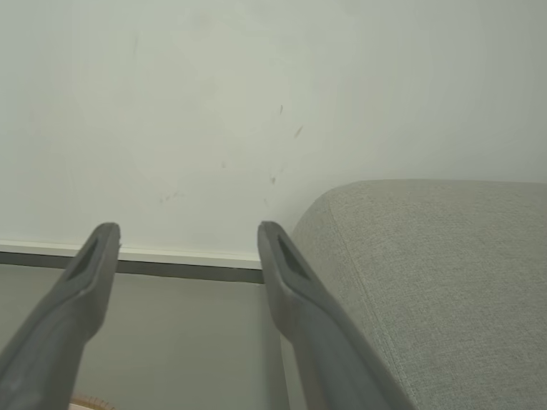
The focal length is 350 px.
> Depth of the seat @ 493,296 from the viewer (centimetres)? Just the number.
30.6
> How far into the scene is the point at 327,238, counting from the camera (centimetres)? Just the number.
42.4
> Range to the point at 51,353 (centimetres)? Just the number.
6.2
